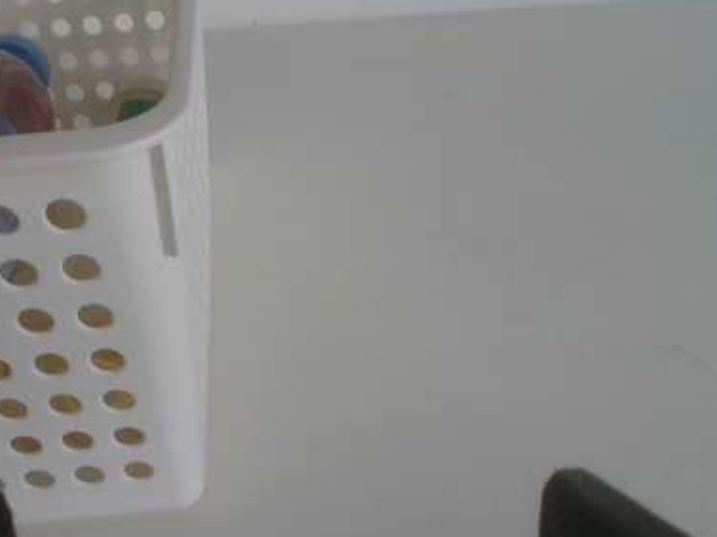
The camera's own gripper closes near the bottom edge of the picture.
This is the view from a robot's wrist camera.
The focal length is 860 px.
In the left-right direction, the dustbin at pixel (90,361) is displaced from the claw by 5.2 centimetres left.
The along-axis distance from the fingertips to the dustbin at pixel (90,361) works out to 12.2 centimetres.
